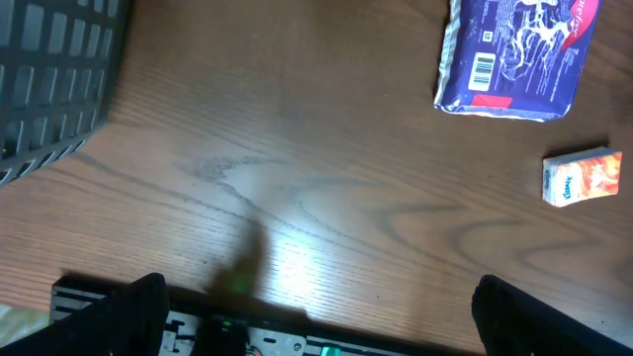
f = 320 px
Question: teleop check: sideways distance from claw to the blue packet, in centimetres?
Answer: right 18.6

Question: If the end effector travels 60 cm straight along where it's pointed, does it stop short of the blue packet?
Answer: nope

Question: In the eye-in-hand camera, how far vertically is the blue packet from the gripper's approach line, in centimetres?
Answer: up 4.9

